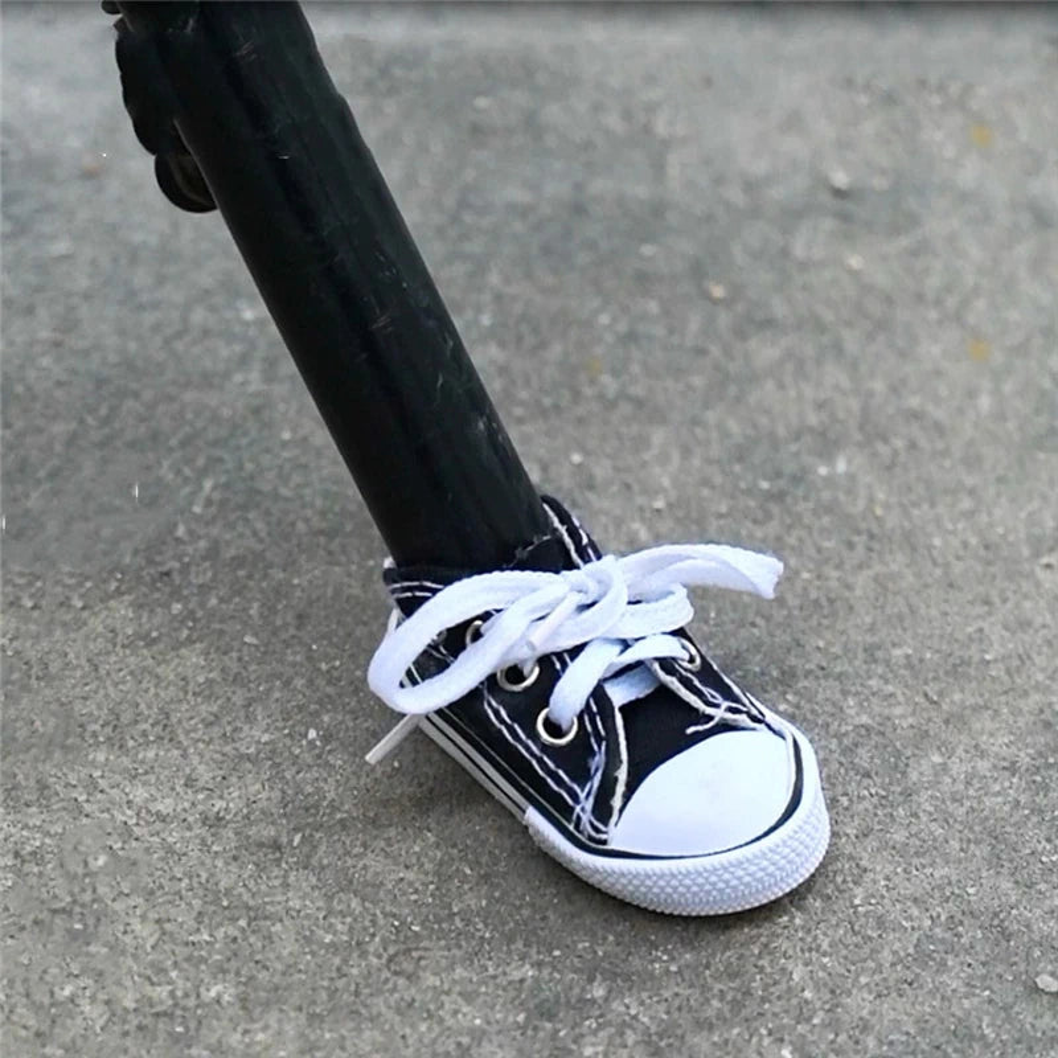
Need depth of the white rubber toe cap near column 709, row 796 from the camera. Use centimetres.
around 32.3 cm
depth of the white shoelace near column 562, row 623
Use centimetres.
around 33.2 cm
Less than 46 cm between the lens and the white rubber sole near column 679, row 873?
yes
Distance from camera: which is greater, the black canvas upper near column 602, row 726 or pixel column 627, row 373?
pixel column 627, row 373
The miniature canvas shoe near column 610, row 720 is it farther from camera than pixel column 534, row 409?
no
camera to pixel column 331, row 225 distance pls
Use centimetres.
around 32.4 cm
